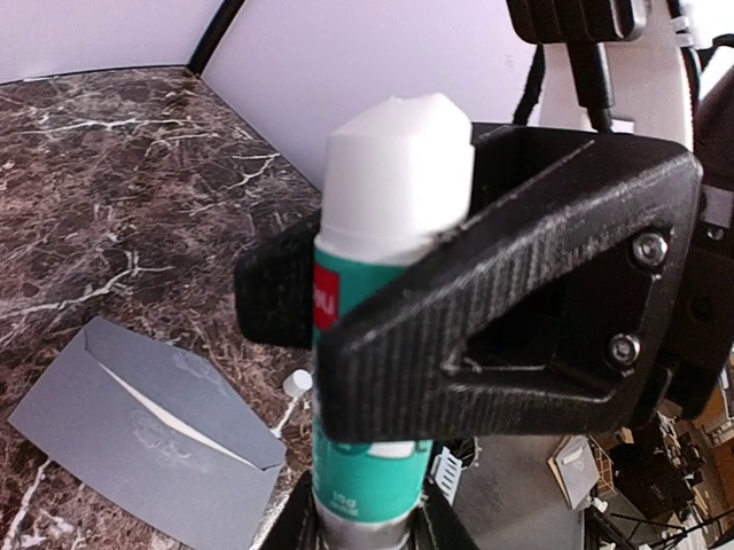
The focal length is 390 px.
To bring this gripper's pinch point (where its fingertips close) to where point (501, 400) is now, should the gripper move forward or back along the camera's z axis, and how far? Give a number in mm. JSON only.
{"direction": "back", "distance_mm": 38}

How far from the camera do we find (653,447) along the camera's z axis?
7.804ft

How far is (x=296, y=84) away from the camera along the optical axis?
0.697 m

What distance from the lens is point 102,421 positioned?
0.831ft

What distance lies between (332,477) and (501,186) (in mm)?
74

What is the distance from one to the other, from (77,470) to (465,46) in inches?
29.20

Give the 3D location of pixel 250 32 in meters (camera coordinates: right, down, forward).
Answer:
(-0.219, -0.502, 0.683)

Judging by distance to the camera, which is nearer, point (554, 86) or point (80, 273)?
point (554, 86)

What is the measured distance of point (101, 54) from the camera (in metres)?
0.503

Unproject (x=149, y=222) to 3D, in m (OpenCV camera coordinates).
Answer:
(-0.240, -0.062, 0.410)

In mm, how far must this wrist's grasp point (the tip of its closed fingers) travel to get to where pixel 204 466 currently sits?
257

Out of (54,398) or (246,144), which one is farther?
(246,144)

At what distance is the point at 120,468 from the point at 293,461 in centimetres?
16.6

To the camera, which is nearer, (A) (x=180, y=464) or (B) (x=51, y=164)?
(A) (x=180, y=464)

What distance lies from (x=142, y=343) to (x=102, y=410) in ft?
0.262

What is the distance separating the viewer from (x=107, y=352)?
0.290 m

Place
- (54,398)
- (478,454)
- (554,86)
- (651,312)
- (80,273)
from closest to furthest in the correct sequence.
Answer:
1. (651,312)
2. (554,86)
3. (54,398)
4. (80,273)
5. (478,454)

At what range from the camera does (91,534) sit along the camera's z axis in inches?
7.77

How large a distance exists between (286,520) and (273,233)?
502 mm

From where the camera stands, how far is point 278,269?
0.220ft

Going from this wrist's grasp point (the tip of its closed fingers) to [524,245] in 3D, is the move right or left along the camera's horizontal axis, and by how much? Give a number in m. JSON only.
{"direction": "right", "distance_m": 0.018}

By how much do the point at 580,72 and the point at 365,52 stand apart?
649 millimetres

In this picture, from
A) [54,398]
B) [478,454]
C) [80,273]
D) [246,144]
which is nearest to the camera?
[54,398]

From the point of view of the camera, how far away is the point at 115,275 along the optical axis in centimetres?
34.3

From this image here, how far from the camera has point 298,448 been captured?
365 millimetres

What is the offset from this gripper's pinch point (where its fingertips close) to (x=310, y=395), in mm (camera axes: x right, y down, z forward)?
(-54, 75, 320)

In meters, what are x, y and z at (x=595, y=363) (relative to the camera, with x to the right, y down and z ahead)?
(0.047, 0.017, 0.067)
